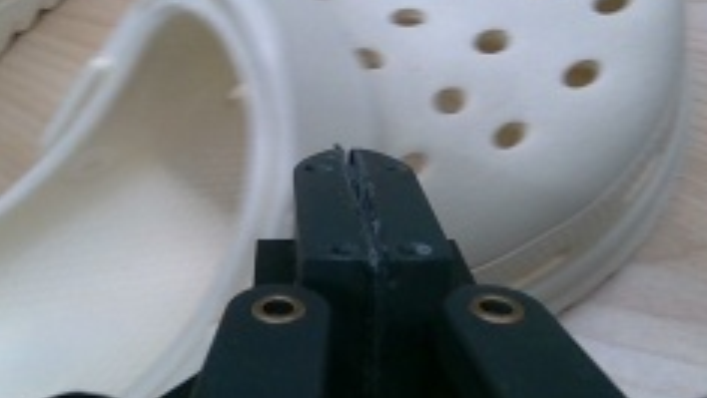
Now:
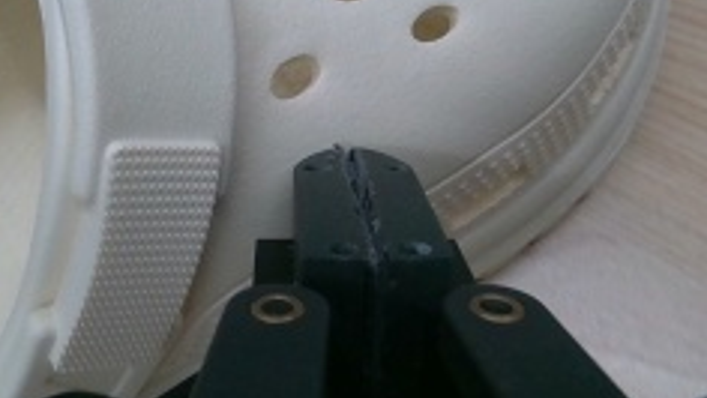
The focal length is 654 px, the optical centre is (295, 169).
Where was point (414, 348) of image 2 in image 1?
on the gripper
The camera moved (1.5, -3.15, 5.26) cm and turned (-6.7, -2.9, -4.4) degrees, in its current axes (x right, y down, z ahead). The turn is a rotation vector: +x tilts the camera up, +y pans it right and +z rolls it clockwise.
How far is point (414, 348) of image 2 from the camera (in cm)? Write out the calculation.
Match in image 1: it moves with the camera, so can't triangulate
Depth by eye ≈ 7.8 cm
